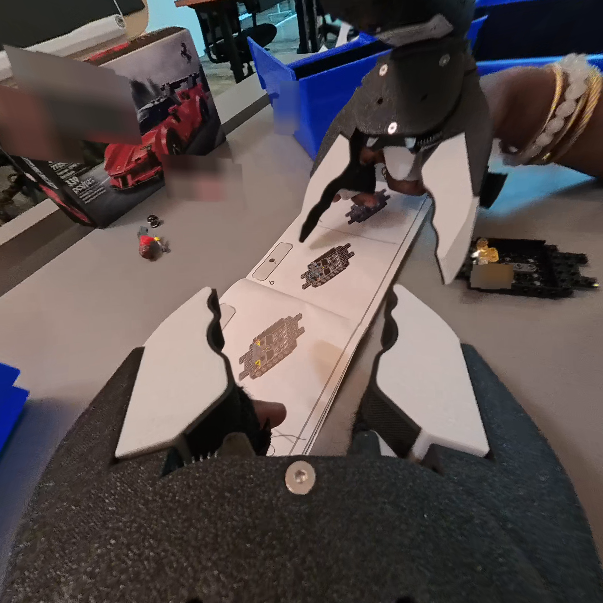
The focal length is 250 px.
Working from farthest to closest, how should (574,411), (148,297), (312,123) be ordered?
(312,123) > (148,297) > (574,411)

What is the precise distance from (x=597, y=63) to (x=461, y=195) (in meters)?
0.303

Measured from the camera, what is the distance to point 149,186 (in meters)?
0.381

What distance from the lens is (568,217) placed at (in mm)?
226

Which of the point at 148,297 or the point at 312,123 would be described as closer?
the point at 148,297

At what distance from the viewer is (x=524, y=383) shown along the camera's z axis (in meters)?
0.159

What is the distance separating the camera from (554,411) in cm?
14.8

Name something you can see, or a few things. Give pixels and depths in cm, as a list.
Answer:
- red car (156,130): 35.7 cm
- black brick chassis (528,270): 19.8 cm
- open white instruction booklet (345,293): 22.0 cm
- small red minifigure (151,244): 31.1 cm
- grey table (98,326): 24.9 cm

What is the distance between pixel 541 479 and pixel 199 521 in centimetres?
6.8

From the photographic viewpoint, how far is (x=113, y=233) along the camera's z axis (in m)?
0.344

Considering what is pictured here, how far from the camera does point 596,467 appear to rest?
132 millimetres

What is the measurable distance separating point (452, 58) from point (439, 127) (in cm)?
3.5

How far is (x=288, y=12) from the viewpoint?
4.659m

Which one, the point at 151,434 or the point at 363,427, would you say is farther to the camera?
the point at 363,427

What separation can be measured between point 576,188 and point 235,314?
34.7cm

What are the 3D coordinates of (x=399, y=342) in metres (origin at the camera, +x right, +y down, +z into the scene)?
(0.033, 0.014, 0.087)

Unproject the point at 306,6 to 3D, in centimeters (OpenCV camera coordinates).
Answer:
(4.6, -281.2, 241.1)

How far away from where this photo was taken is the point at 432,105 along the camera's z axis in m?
0.161
